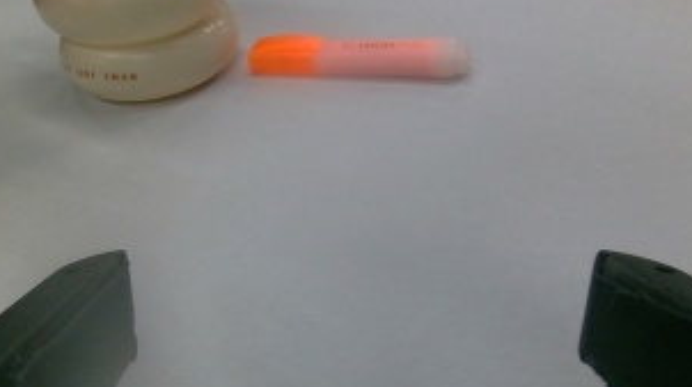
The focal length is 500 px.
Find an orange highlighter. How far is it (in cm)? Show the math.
Pixel: (292, 53)
Edges: (250, 55), (468, 58)
Span in pixels = sqrt((468 - 250)**2 + (58 - 55)**2) = 218 px
Real span ~ 11.8 cm
Distance from the camera = focal length * real span / span in pixels = 500 * 11.8 / 218 = 27.1 cm
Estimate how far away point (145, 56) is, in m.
0.25
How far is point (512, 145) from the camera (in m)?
0.22
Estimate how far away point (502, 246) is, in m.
0.18
